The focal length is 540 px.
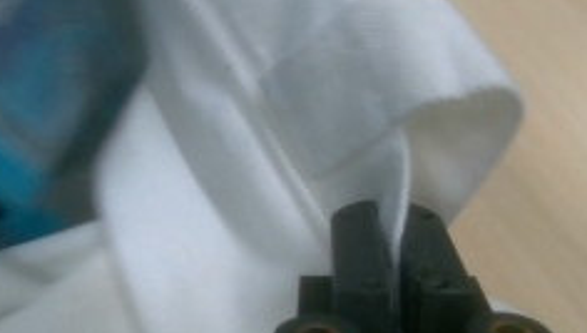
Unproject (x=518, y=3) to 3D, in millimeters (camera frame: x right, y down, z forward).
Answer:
(104, -75, 248)

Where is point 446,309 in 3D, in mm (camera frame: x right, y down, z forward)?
(22, 20, 73)

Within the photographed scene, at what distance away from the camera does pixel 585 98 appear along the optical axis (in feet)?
0.747

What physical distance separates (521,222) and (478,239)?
19mm

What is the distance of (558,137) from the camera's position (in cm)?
21.8

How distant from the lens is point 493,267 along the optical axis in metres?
0.191

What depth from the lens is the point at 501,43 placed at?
0.237 m

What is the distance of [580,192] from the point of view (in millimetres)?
208

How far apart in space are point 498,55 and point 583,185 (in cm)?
6.6

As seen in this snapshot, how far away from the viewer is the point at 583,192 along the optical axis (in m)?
0.208

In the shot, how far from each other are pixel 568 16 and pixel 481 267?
0.439ft

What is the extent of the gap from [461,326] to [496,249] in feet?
0.438

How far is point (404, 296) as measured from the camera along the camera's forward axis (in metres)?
0.081

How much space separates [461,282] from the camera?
76mm
